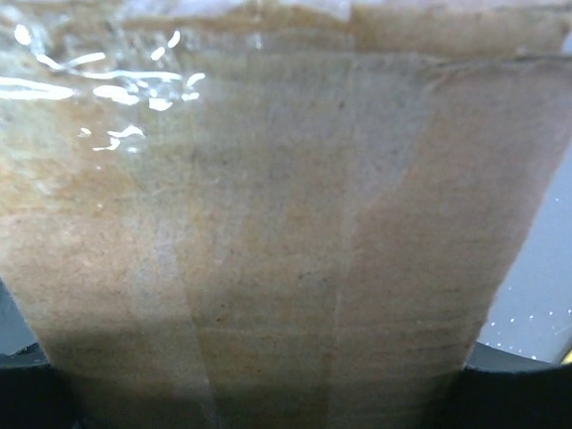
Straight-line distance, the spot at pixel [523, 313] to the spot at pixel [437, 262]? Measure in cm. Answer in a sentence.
The segment joining the spot at pixel [523, 313] and the spot at pixel [437, 262] has a length of 32.5 cm.
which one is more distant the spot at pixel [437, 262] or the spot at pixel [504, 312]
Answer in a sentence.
Between the spot at pixel [437, 262] and the spot at pixel [504, 312], the one lying at greater depth is the spot at pixel [504, 312].
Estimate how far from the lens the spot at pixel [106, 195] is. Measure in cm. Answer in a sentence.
Measured from the camera, the spot at pixel [106, 195] is 4.1 cm away.
